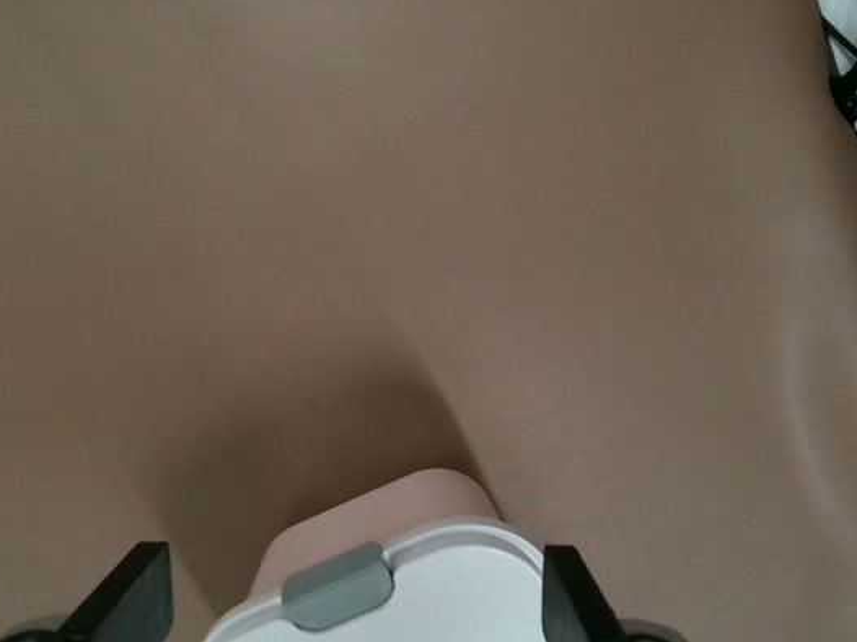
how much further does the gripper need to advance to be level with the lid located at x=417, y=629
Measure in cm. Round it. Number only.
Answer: 20
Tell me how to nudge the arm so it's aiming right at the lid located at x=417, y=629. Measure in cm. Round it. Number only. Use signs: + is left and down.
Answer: (-2, 13)
